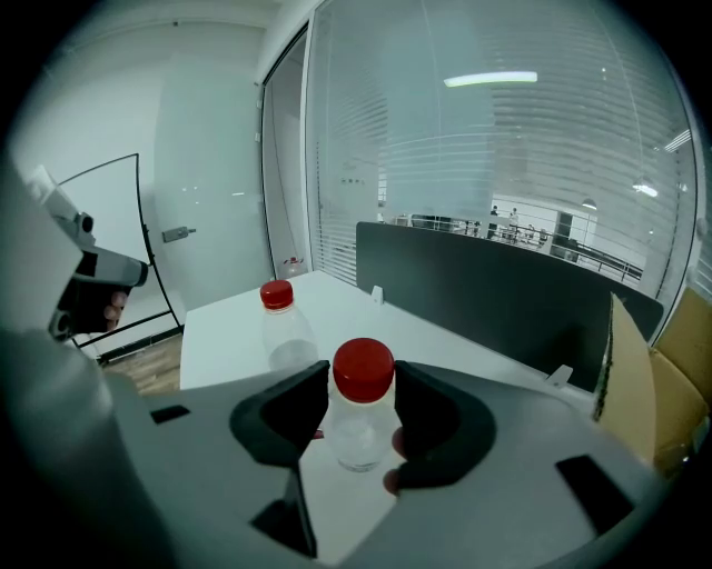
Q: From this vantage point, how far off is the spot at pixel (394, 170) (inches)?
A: 18.2 inches
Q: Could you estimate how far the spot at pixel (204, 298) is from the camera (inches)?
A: 44.4 inches
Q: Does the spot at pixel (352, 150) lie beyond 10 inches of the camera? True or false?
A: true
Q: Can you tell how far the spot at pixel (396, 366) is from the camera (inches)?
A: 3.5 inches
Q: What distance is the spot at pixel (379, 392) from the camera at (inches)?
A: 3.3 inches
